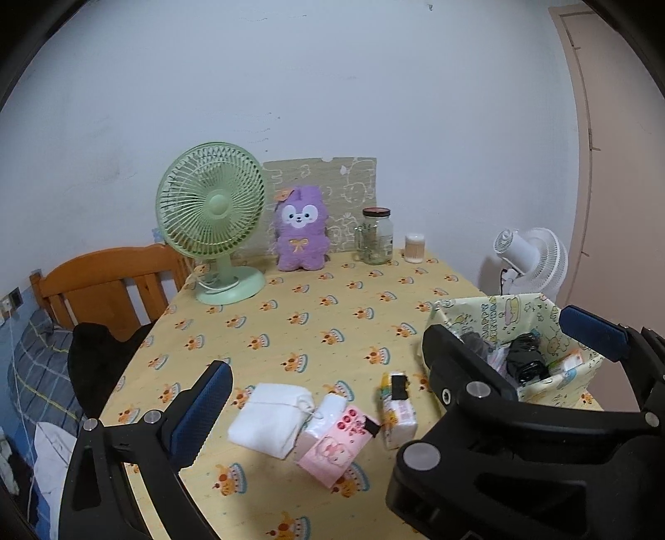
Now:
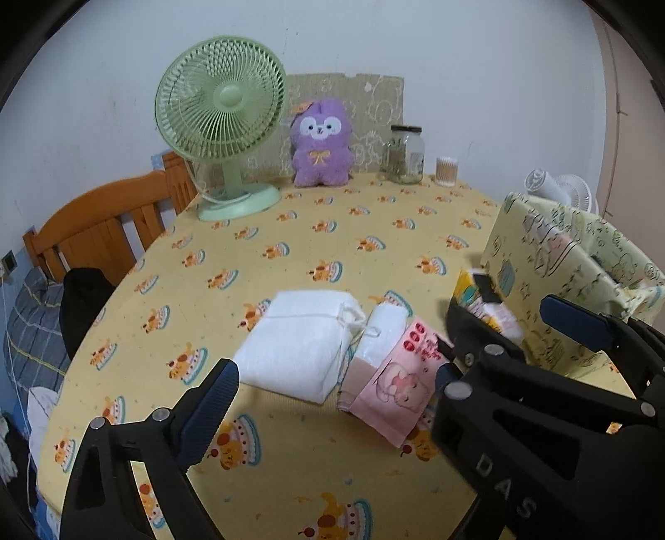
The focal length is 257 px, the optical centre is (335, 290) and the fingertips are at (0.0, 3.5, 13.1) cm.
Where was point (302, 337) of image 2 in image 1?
[272, 417]
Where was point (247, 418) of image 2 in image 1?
[238, 466]
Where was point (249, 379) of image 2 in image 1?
[239, 442]
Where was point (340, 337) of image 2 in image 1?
[296, 419]
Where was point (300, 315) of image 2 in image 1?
[271, 403]
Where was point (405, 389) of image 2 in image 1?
[335, 453]
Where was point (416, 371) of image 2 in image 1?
[344, 442]
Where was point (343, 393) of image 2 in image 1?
[296, 453]
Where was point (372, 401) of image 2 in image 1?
[313, 459]
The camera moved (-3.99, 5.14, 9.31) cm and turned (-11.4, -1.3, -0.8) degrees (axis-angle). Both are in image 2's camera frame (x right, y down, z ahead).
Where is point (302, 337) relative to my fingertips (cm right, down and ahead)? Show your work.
Match in image 1: (272, 417)
Lens distortion: too large to triangulate
Estimated depth ≈ 16.8 cm
Right of the camera = (x − centre x) × depth ÷ focal length = (302 − 335) × 16.8 ÷ 257 = -2.2 cm
Down from the camera = (y − centre y) × depth ÷ focal length = (337 − 290) × 16.8 ÷ 257 = 3.1 cm
Offset = (right, down, depth) − fingertips = (-2.2, 3.1, 16.8) − (0.0, 3.5, 13.1) = (-2.2, -0.4, 3.7) cm
Between the fingers? no
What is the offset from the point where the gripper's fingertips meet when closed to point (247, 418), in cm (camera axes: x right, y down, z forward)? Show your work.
Match in image 1: (238, 466)
Lens distortion: too large to triangulate
Estimated depth ≈ 14.7 cm
Right of the camera ≈ -5.8 cm
Down from the camera ≈ 8.5 cm
Offset = (right, down, depth) − fingertips = (-5.8, 8.5, 14.7) − (0.0, 3.5, 13.1) = (-5.8, 5.0, 1.6) cm
Between the fingers? no
